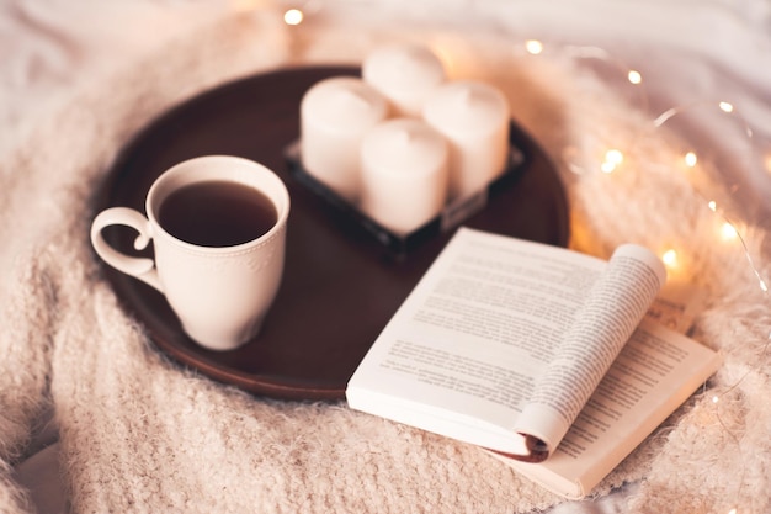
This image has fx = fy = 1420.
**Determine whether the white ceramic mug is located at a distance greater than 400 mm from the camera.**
Yep

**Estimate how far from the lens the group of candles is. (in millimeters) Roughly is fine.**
Roughly 1017 mm.

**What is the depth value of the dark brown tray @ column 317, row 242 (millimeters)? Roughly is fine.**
The camera is 1059 mm from the dark brown tray @ column 317, row 242.

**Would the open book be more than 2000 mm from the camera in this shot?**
Nope

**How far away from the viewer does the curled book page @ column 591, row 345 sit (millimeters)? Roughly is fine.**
918 mm from the camera.

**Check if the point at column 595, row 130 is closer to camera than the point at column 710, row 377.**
Nope

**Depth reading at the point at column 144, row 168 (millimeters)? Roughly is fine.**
The depth is 1102 mm.

